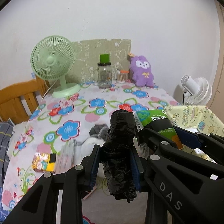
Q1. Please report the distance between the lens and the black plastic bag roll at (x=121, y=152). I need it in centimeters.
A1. 10.1 cm

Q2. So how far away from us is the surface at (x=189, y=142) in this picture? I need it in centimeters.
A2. 10.2 cm

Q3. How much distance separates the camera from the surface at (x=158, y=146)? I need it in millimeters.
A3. 90 mm

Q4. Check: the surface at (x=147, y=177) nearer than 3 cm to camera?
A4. no

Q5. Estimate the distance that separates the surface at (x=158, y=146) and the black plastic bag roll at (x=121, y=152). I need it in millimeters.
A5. 37 mm

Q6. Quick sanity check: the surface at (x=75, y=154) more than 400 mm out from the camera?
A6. no

